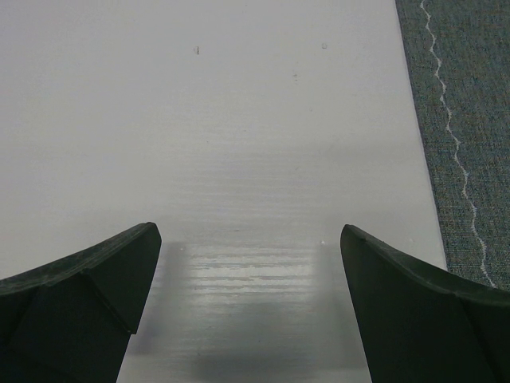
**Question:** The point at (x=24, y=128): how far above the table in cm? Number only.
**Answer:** 0.0

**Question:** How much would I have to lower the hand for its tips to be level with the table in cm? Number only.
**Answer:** 2.9

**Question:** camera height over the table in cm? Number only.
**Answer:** 17.5

